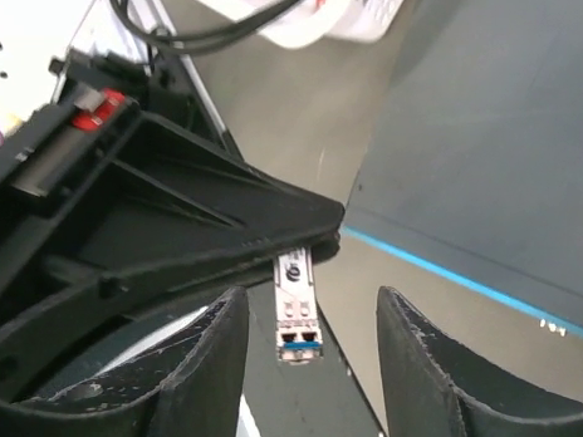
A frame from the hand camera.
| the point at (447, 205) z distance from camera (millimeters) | 308 |
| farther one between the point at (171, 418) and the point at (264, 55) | point at (264, 55) |
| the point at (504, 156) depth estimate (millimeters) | 288 |
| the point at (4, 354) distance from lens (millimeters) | 128 |
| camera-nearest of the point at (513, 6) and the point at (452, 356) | point at (452, 356) |
